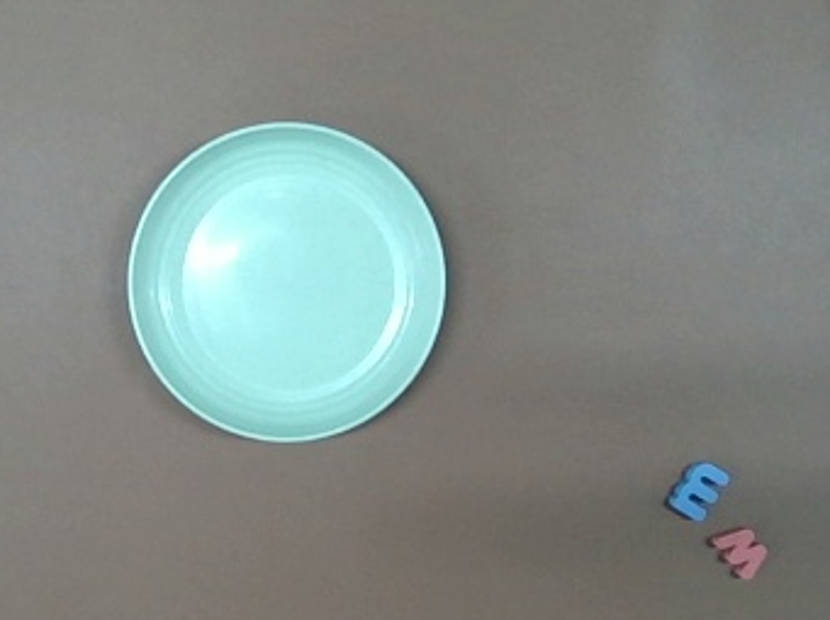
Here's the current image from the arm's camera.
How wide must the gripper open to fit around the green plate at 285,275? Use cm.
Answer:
19.8 centimetres
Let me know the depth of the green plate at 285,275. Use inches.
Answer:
24.1 inches
